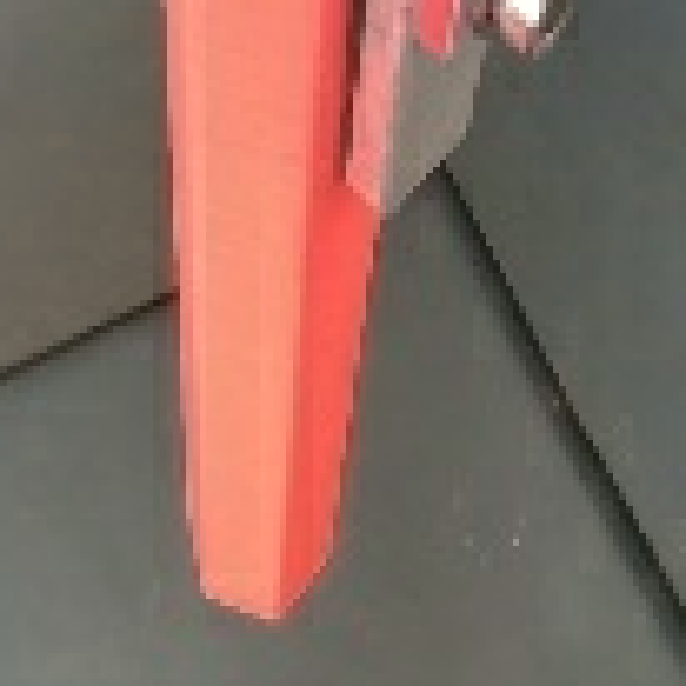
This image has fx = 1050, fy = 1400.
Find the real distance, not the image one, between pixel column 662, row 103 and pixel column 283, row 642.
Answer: 21.3 centimetres
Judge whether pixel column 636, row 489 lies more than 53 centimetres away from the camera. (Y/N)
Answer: N
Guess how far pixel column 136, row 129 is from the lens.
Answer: 41.8 centimetres
